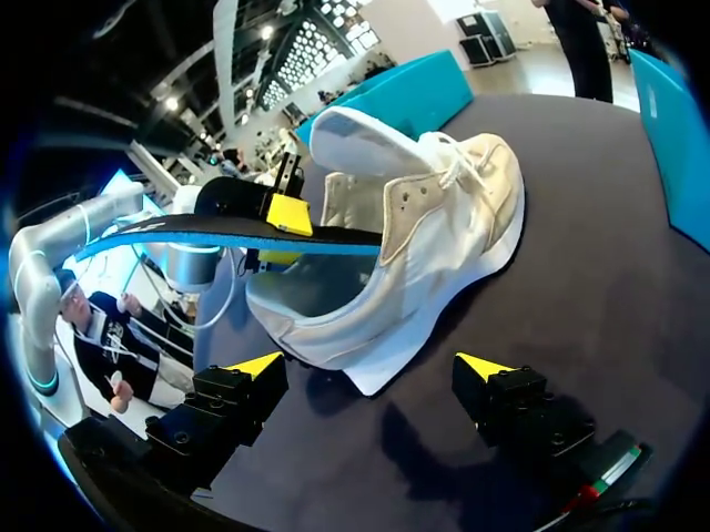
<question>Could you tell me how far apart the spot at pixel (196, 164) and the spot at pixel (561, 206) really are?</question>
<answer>781.5 cm</answer>
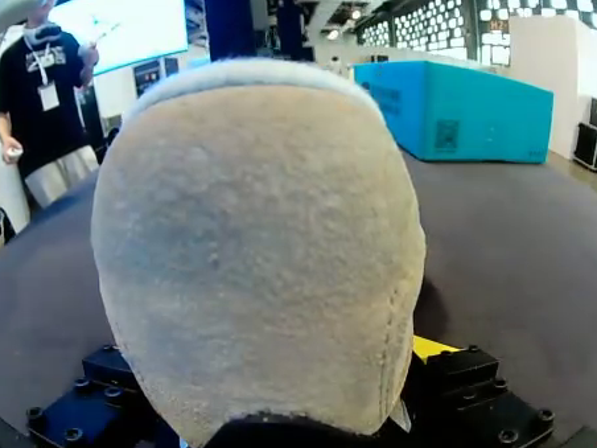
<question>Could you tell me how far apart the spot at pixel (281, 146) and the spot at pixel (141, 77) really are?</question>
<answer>503.1 cm</answer>
